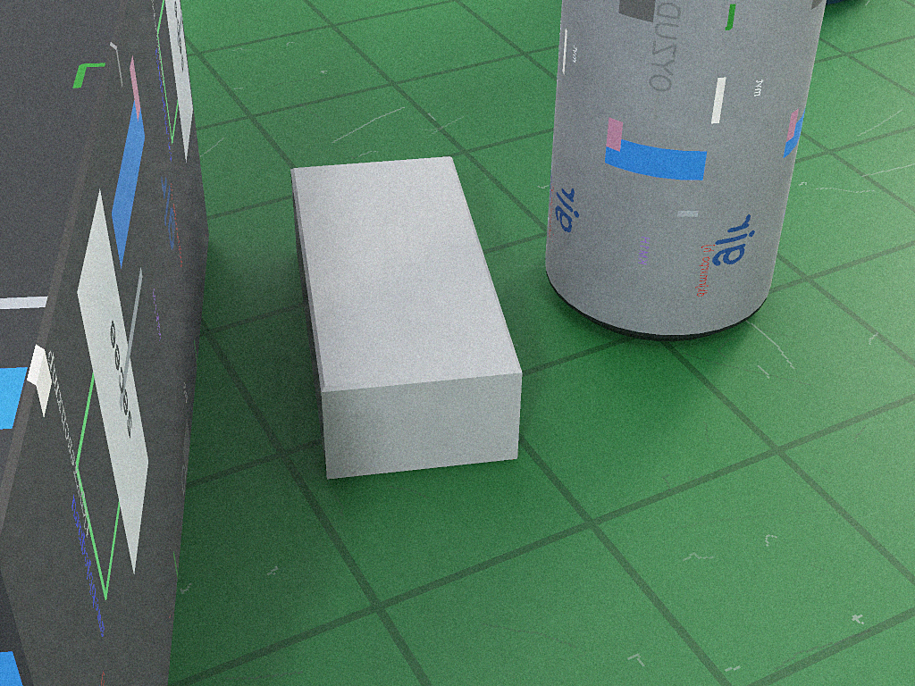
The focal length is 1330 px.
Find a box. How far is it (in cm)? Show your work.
Location: (402, 320)
Edges: (306, 326), (498, 301)
Size in the image = sqrt((498 - 306)^2 + (326 - 301)^2) = 194 px
Actual size: about 3.9 cm
Distance from the camera = focal length * actual size / size in the image = 1330 * 3.9 / 194 = 26.7 cm
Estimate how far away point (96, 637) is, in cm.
16.5
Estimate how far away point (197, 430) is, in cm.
27.5
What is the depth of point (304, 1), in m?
0.444
